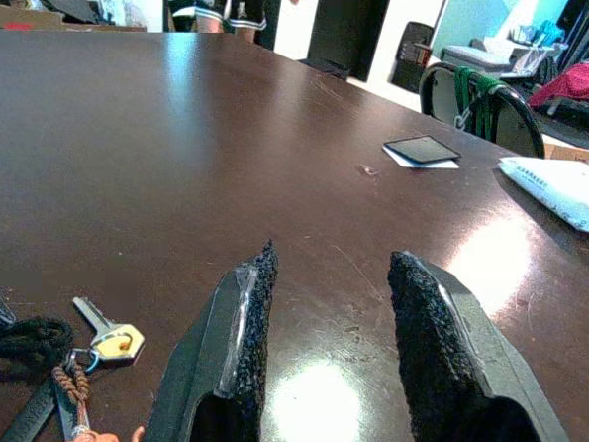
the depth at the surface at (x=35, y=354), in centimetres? approx. 17.5cm
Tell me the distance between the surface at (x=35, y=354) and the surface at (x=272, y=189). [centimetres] approx. 21.9cm
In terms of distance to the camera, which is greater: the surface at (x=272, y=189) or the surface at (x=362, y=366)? the surface at (x=272, y=189)
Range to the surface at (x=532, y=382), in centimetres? approx. 6.9cm
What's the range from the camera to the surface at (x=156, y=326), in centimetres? approx. 19.8cm
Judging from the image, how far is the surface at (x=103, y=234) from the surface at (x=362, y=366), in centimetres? approx. 17.8cm
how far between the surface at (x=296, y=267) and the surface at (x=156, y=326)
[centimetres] approx. 9.7cm
